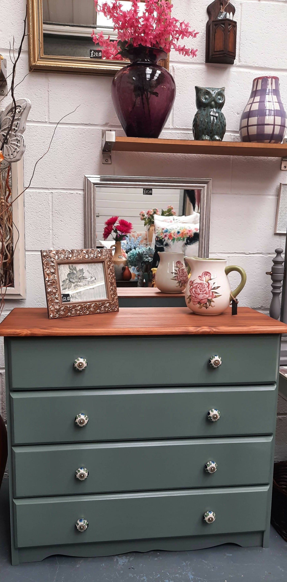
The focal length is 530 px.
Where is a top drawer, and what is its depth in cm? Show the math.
Location: (130, 365)
Opposite edges: (10, 362), (277, 358)
Size in the image = √((277 - 10)² + (362 - 358)²) = 267 px
True size ≈ 79.1 cm
Distance = focal length × true size / size in the image = 530 × 79.1 / 267 = 157.0 cm
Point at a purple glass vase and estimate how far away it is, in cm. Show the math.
Location: (143, 93)
Opposite edges: (140, 136), (146, 46)
Size in the image = √((146 - 140)² + (136 - 46)²) = 90 px
True size ≈ 29.0 cm
Distance = focal length × true size / size in the image = 530 × 29.0 / 90 = 170.8 cm
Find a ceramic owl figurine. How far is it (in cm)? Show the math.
Location: (209, 114)
Opposite edges: (208, 140), (210, 86)
Size in the image = √((210 - 208)² + (140 - 86)²) = 54 px
True size ≈ 18.2 cm
Distance = focal length × true size / size in the image = 530 × 18.2 / 54 = 178.6 cm
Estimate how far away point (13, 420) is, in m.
1.532
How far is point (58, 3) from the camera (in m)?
1.803
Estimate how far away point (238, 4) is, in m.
1.908
